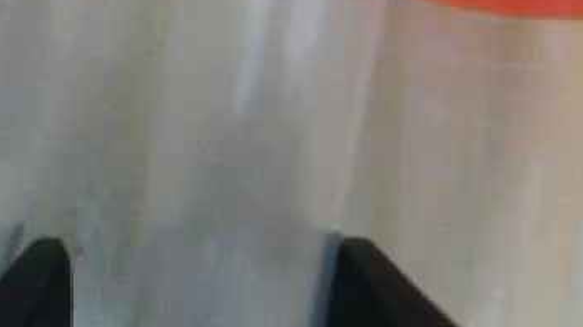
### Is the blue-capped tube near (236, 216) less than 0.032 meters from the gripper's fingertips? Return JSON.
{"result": true}

